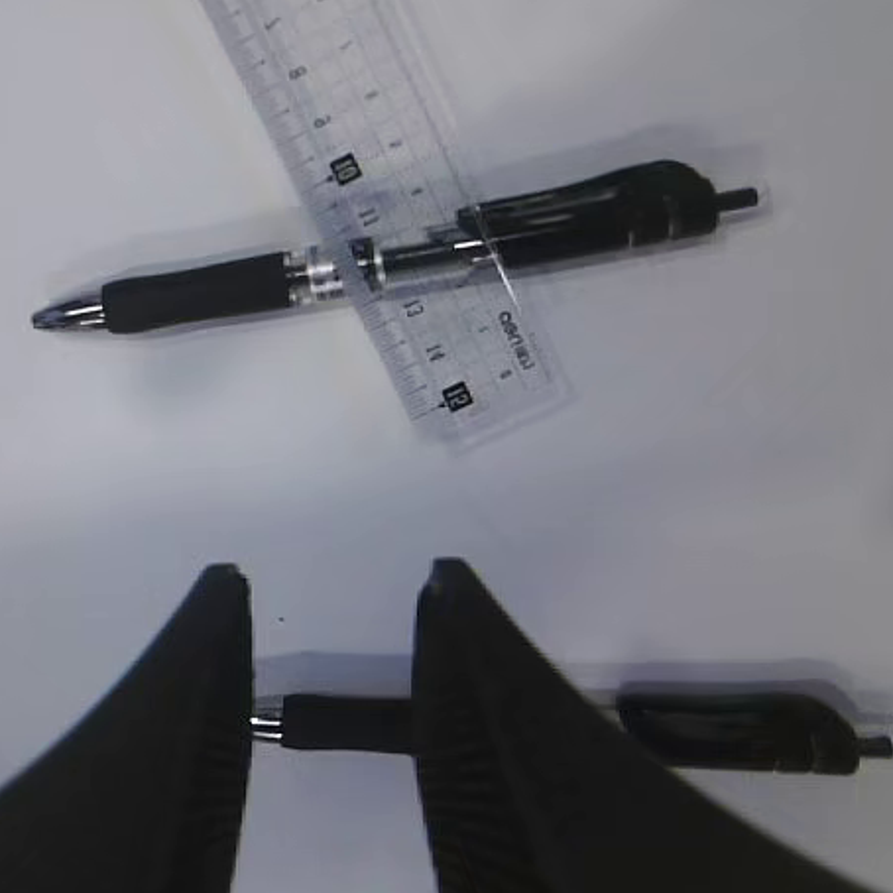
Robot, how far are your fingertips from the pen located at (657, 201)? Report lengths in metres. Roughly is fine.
Approx. 0.11 metres.
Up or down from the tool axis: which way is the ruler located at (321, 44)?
Up.
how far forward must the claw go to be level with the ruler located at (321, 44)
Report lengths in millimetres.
Approx. 105 millimetres.
